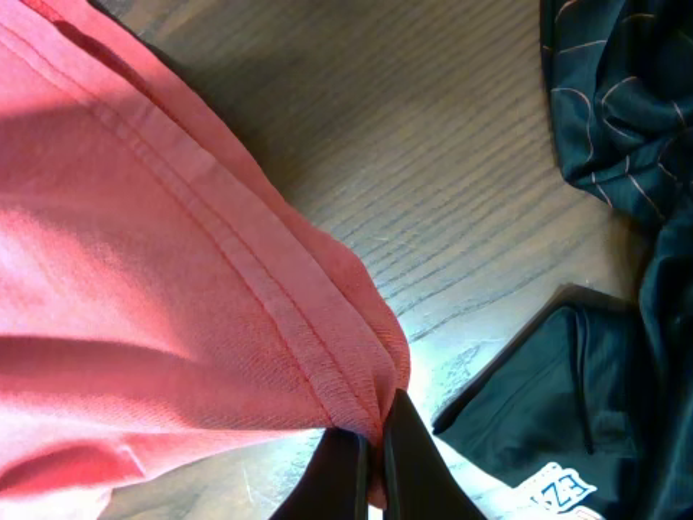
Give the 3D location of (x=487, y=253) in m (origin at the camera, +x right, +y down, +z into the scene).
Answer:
(0.062, -0.003, 0.202)

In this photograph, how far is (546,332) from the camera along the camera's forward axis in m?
0.20

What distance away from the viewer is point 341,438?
0.07 meters

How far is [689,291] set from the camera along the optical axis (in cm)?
15.8

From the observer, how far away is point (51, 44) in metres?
0.17

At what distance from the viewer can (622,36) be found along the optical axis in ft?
0.54

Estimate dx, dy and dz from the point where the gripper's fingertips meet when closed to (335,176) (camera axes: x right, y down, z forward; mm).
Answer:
(-9, -70, 104)

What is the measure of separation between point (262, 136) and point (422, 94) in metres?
0.07

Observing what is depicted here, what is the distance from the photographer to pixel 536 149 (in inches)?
7.45

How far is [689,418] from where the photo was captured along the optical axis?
0.17 m

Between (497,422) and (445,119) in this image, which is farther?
(497,422)

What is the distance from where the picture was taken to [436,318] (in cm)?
21.1

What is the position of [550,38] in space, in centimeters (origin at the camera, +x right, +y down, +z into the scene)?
(7.9, -8.5, 17.5)

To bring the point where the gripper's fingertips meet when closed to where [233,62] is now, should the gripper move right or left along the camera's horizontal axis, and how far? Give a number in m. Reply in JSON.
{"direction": "left", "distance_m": 0.051}

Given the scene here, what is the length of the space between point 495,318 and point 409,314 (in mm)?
39

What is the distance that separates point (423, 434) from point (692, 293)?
0.456 feet

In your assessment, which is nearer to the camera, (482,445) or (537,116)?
(537,116)

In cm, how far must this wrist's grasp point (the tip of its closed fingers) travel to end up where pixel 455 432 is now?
14.2

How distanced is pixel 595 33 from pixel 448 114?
59 mm

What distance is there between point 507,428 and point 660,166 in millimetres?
130

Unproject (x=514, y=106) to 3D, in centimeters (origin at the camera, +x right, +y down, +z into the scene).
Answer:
(6.8, -6.2, 18.6)

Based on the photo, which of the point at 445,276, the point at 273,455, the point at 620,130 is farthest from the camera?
the point at 273,455

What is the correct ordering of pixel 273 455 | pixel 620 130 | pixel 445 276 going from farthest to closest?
pixel 273 455 → pixel 445 276 → pixel 620 130

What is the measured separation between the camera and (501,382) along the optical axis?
8.35 inches

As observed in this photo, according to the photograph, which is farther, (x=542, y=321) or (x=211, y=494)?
(x=211, y=494)

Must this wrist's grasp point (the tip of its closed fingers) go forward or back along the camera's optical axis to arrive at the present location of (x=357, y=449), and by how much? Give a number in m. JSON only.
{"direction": "back", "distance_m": 0.025}

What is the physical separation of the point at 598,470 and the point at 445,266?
11.5cm
